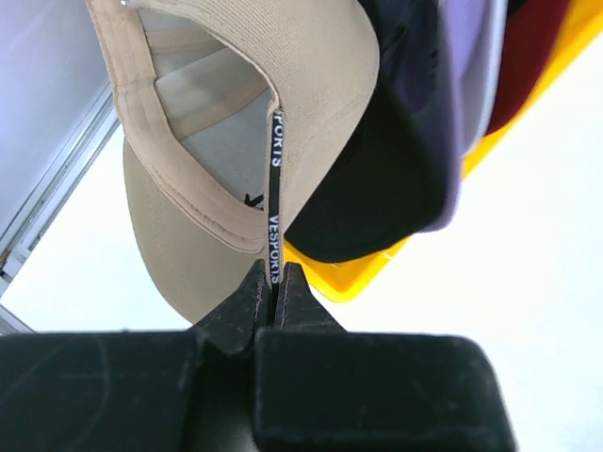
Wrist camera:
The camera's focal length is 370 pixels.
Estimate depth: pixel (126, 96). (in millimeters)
195 mm.
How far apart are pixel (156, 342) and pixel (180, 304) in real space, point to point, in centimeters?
21.8 cm.
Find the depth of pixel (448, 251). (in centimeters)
36.3 cm.
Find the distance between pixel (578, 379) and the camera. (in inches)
14.4 in.
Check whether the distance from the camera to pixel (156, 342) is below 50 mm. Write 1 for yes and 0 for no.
1
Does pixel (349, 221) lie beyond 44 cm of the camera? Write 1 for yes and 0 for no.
0
